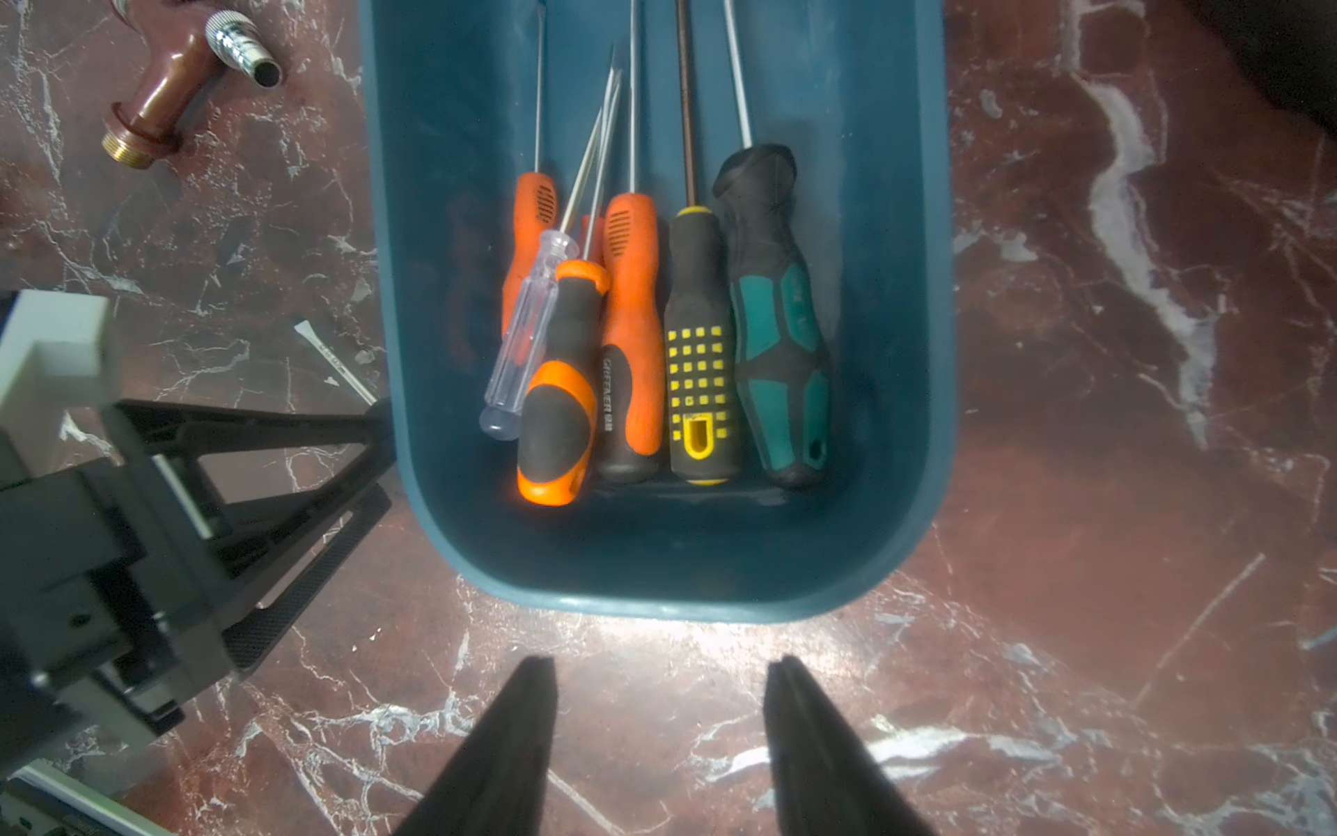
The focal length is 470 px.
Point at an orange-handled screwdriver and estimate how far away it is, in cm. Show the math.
Position in the image: (634, 338)
Edges: (604, 240), (658, 243)
Apparent span = √((658 - 604)² + (243 - 240)²) = 54 px
Physical span ≈ 2.1 cm
Depth = focal length × physical span / apparent span = 470 × 2.1 / 54 = 18.3 cm
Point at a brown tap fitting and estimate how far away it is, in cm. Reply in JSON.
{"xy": [202, 39], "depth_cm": 24.2}
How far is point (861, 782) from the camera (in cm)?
6.3
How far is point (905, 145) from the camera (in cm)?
12.0
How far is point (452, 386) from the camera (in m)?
0.17
